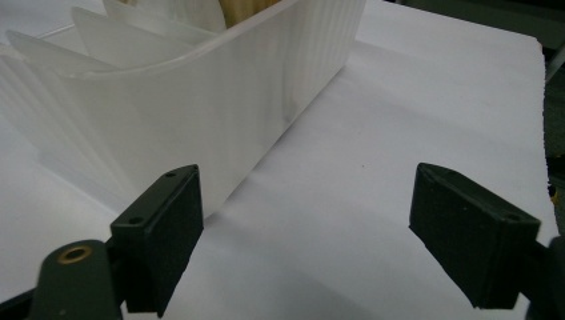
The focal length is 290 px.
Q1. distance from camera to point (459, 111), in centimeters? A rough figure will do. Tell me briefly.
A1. Point (459, 111) sits 23 centimetres from the camera.

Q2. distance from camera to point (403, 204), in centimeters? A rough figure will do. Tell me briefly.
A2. Point (403, 204) sits 16 centimetres from the camera.

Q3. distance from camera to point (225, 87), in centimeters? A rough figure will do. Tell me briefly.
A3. Point (225, 87) sits 11 centimetres from the camera.

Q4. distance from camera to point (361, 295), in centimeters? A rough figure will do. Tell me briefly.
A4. Point (361, 295) sits 13 centimetres from the camera.

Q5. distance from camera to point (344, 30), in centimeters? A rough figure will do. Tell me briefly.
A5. Point (344, 30) sits 21 centimetres from the camera.

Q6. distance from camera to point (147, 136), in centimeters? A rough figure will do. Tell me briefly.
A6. Point (147, 136) sits 9 centimetres from the camera.

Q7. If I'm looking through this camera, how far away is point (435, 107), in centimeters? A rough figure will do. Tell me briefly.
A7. Point (435, 107) lies at roughly 23 centimetres from the camera.

